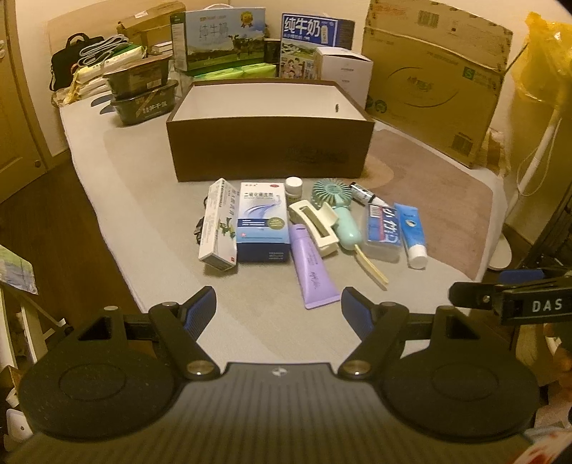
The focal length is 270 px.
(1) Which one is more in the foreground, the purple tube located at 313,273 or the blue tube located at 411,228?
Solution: The purple tube
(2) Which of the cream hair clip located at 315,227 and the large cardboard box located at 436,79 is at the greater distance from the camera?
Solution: The large cardboard box
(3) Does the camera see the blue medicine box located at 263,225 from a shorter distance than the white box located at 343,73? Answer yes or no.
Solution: Yes
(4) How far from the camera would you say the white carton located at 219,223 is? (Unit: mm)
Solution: 323mm
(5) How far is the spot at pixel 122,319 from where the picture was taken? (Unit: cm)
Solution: 7.6cm
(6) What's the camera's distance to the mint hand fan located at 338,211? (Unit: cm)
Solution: 37.5cm
